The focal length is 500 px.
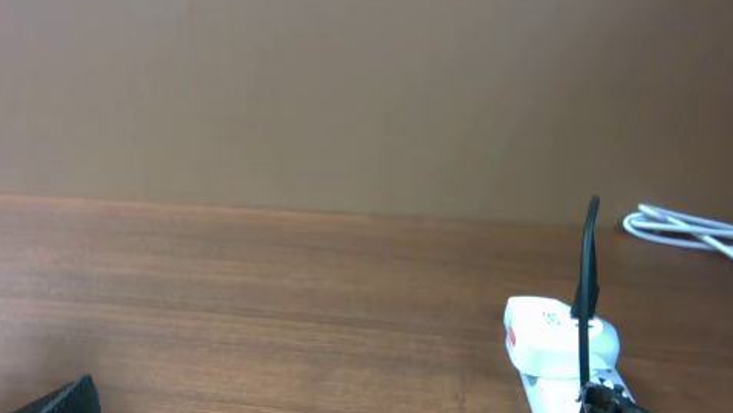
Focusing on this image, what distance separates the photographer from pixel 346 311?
44.2 centimetres

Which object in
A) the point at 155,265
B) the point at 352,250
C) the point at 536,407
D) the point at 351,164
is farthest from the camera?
the point at 351,164

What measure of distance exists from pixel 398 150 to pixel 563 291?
24.6 centimetres

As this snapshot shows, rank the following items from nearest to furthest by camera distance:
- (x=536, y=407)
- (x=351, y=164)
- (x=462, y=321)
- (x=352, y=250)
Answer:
(x=536, y=407), (x=462, y=321), (x=352, y=250), (x=351, y=164)

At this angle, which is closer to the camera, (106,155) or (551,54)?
(551,54)

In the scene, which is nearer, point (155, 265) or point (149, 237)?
point (155, 265)

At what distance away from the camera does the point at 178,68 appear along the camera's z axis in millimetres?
576

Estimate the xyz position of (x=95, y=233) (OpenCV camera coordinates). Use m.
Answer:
(-0.313, 0.031, 0.554)

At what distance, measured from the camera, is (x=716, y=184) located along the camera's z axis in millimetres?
619

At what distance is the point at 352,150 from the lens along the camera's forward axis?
24.11 inches

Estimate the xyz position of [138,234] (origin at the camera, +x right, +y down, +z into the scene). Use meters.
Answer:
(-0.263, 0.033, 0.556)

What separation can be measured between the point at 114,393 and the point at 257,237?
0.840 ft

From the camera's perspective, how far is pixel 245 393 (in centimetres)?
34.1

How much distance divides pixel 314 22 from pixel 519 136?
0.893 ft

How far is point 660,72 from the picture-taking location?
1.867 ft

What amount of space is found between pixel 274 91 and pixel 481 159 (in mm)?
261

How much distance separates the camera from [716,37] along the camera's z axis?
55.3 centimetres

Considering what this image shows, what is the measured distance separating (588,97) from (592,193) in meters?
0.121

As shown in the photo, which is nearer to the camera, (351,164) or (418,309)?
(418,309)

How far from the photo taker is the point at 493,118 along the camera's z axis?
59.3 cm

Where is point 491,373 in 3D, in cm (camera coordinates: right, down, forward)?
(9.5, 12.7, 37.7)

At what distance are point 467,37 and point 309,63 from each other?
177 millimetres

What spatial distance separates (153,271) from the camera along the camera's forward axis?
48.4 cm
